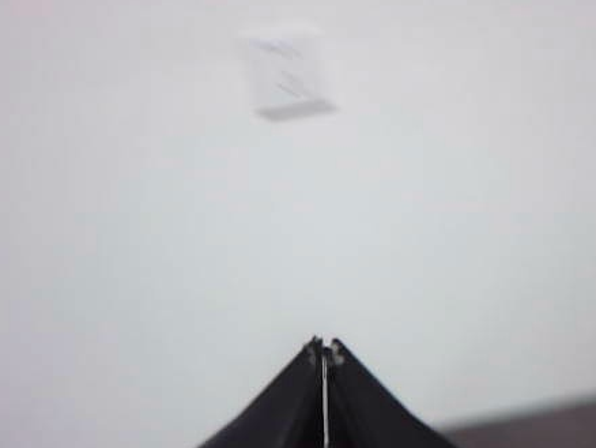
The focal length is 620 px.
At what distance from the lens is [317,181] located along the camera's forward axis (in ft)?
2.547

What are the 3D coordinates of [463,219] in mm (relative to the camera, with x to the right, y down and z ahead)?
(212, -5, 783)

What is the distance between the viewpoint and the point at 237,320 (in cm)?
77.0

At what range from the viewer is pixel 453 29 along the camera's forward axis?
0.790 meters

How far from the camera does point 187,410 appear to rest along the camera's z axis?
0.769 meters

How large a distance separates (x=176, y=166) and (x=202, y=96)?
9.3 cm

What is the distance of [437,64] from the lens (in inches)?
30.95

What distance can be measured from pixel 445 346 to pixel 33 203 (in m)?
0.535

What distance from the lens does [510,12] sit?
79.5 cm

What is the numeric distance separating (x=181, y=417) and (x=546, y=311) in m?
0.482

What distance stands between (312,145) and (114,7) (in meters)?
0.289

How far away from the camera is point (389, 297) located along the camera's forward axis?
778mm

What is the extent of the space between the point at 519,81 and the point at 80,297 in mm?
612

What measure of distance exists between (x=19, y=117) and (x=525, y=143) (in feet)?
2.046

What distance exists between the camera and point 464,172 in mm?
785

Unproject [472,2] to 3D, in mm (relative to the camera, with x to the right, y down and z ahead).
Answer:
(225, -286, 795)

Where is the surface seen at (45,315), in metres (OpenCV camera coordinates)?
(-0.304, 0.110, 0.761)

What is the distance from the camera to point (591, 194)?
791 mm
